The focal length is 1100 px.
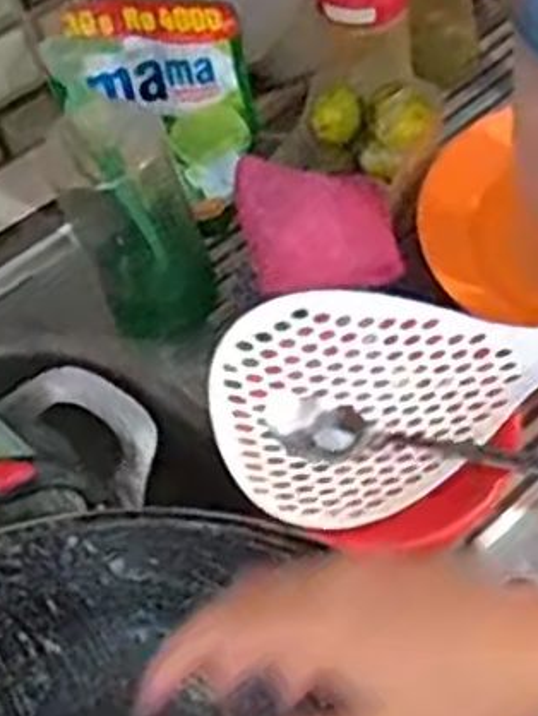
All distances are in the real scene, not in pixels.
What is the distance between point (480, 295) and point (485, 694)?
355mm

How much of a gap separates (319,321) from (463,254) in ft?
0.417

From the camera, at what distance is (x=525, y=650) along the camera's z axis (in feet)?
1.105

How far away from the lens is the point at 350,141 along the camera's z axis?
0.725 m

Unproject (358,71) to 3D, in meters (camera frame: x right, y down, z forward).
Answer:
(0.064, -0.197, 0.776)

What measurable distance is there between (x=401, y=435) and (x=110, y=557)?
0.165 meters

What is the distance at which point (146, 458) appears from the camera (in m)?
0.579

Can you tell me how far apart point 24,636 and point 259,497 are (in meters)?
0.128

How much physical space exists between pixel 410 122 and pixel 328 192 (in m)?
0.108

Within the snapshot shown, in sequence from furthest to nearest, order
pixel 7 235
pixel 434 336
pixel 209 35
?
1. pixel 7 235
2. pixel 209 35
3. pixel 434 336

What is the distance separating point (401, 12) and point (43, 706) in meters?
0.479

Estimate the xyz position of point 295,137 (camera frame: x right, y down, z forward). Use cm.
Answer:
(1.9, -14.4, 74.1)

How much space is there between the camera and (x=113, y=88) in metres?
0.684

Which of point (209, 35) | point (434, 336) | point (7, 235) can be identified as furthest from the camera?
point (7, 235)

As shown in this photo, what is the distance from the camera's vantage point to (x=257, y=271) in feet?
2.051

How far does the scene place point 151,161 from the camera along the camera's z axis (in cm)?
63.7

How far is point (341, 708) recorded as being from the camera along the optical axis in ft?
1.134

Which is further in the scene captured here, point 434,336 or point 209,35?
point 209,35

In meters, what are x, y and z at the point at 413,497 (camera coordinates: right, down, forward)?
(0.073, 0.070, 0.547)

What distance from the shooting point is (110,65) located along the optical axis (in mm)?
673

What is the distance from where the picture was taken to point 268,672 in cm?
36.0

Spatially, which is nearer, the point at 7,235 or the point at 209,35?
the point at 209,35
